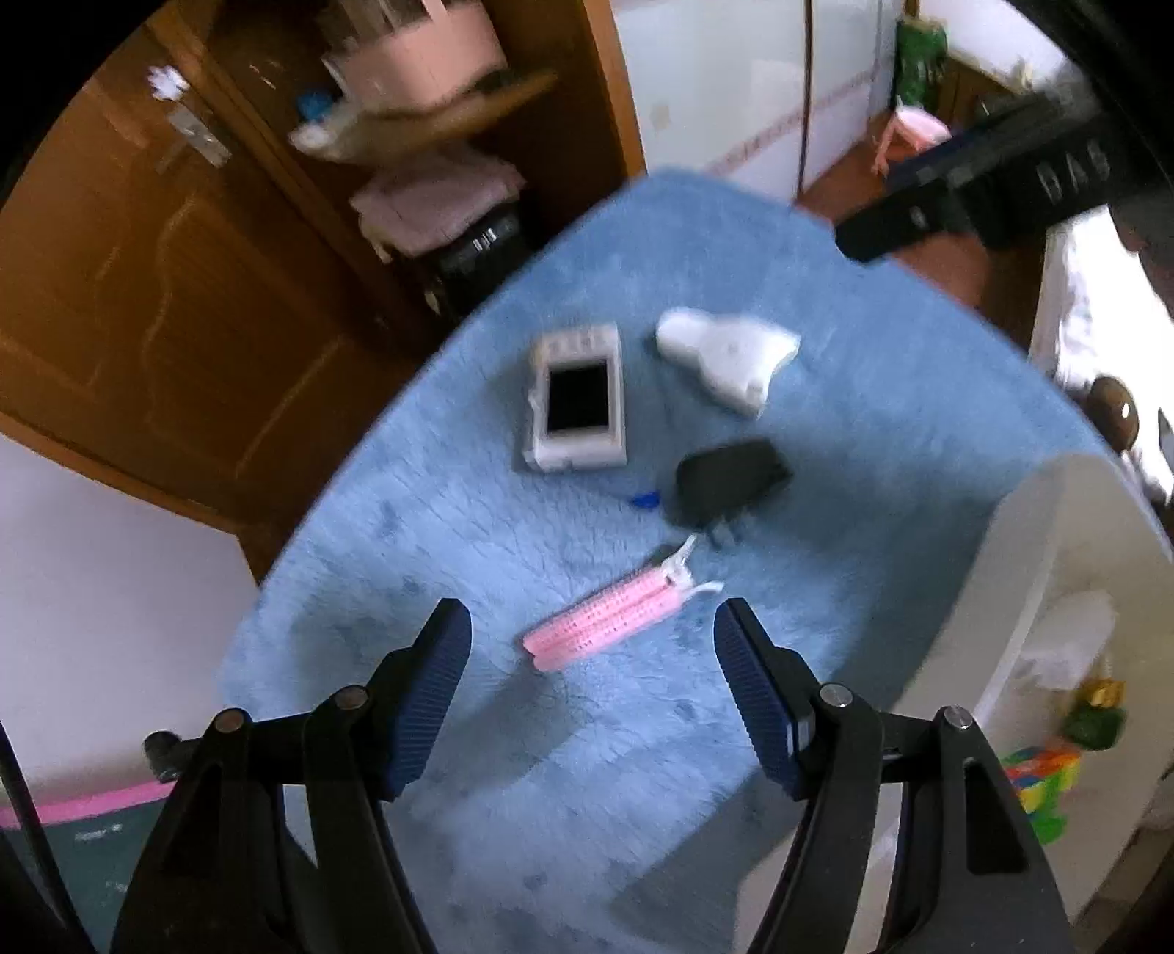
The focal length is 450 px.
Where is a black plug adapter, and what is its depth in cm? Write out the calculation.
Pixel: (730, 481)
Edge pixels: (665, 508), (781, 456)
Apparent size = √((781 − 665)² + (508 − 456)²) = 127 px
True size ≈ 6.7 cm
Distance from the camera = focal length × true size / apparent size = 450 × 6.7 / 127 = 23.7 cm
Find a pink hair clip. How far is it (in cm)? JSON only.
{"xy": [613, 620], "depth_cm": 21.0}
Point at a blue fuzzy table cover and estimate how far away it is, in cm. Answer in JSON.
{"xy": [880, 411], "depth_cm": 22.6}
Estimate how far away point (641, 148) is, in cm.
54.6
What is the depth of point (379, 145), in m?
0.44
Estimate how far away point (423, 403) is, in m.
0.30
